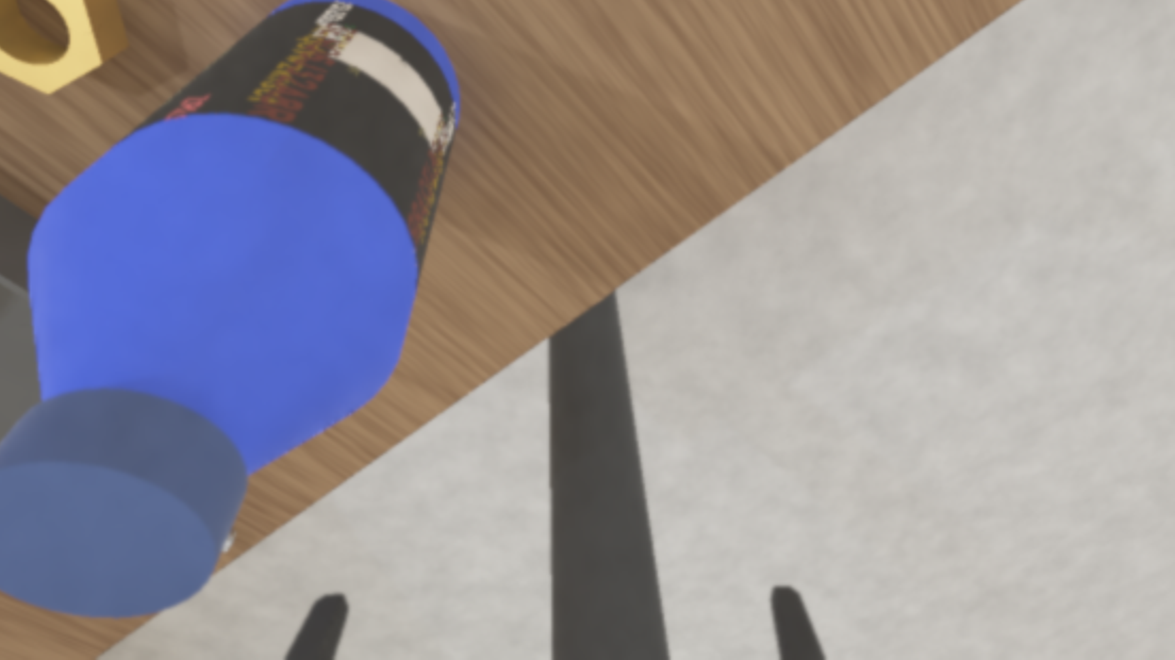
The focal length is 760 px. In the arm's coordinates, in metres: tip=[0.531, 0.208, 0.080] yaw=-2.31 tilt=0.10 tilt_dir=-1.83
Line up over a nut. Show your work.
Nut: pixel (15, 39)
Spot straight below the gripper: (549, 149)
Offset right in the image ≈ -0.143 m
Offset up in the image ≈ 0.043 m
Image right, in the arm's axes = (cos(yaw), sin(yaw)) = (cos(-2.31), sin(-2.31)) = (-0.674, -0.739)
Image up, in the arm's axes = (-sin(yaw), cos(yaw)) = (0.739, -0.674)
Move = offset right * image right + offset up * image up = -0.143 * (-0.674, -0.739) + 0.043 * (0.739, -0.674) = (0.128, 0.077) m
Target = tip + move = (0.531, 0.208) + (0.128, 0.077) = (0.659, 0.285) m
Distance to move = sqrt(0.128^2 + 0.077^2) = 0.149 m
Lined up to begin with (within 0.02 m)? 0.149 >= 0.02, so no
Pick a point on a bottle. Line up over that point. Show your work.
Bottle: pixel (216, 303)
Spot straight below the gripper: (549, 149)
Offset right in the image ≈ -0.048 m
Offset up in the image ≈ 0.038 m (measured parallel to the ground, though from here the point appears below the landing spot)
Image right, in the arm's axes = (cos(yaw), sin(yaw)) = (cos(-2.31), sin(-2.31)) = (-0.674, -0.739)
Image up, in the arm's axes = (-sin(yaw), cos(yaw)) = (0.739, -0.674)
Move = offset right * image right + offset up * image up = -0.048 * (-0.674, -0.739) + 0.038 * (0.739, -0.674) = (0.060, 0.010) m
Target = tip + move = (0.531, 0.208) + (0.060, 0.010) = (0.591, 0.218) m
Distance to move = sqrt(0.060^2 + 0.010^2) = 0.061 m
Lined up to begin with (within 0.02 m)? 0.061 >= 0.02, so no
